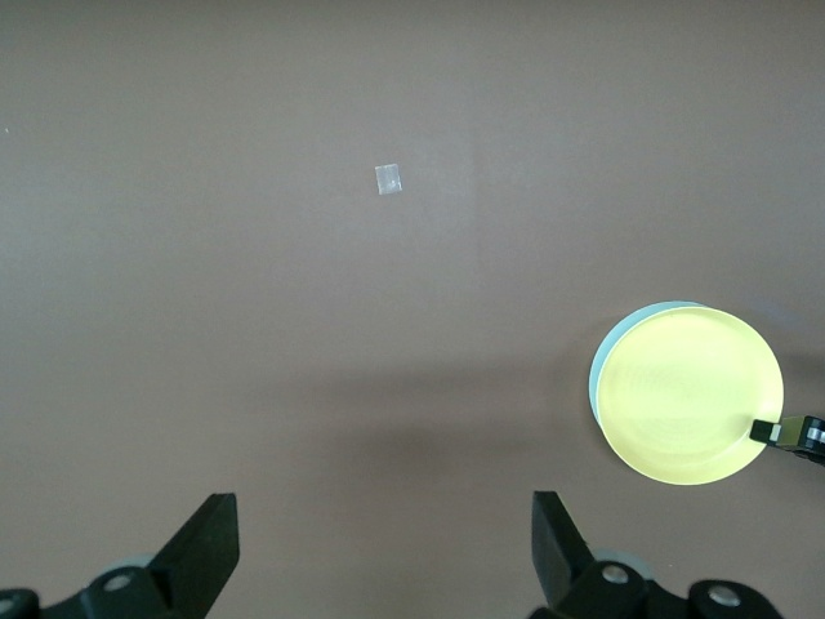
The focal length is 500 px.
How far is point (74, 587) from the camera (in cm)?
59.8
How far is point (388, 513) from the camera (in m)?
0.571
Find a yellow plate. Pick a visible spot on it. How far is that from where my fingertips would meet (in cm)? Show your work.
Where the fingertips would meet: pixel (385, 504), depth ≈ 16.4 cm
Yellow plate: pixel (689, 379), depth ≈ 51.9 cm
Forward = object depth - fingertip depth = 51.9 - 16.4 = 35.5 cm
Right of the fingertips ≈ 29.5 cm
Down from the fingertips ≈ 0.5 cm
Straight-line distance = sqrt(forward^2 + right^2 + down^2) = sqrt(35.5^2 + 29.5^2 + 0.5^2) = 46.2 cm
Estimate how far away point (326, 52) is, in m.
0.514
